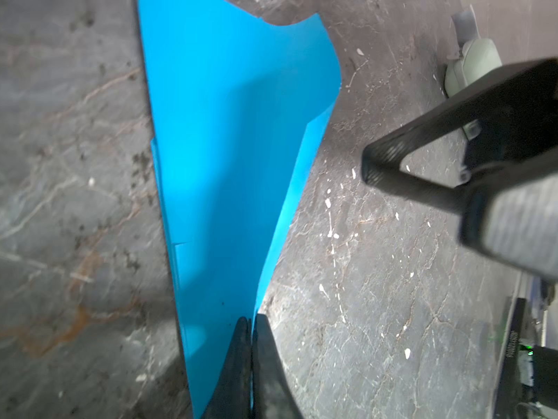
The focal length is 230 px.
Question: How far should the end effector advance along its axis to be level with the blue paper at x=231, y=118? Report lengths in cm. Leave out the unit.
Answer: 4.8

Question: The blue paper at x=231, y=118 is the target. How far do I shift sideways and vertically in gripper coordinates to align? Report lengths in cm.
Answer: left by 0.8; up by 7.1

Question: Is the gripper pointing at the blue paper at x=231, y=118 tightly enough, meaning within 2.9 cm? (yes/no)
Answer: No

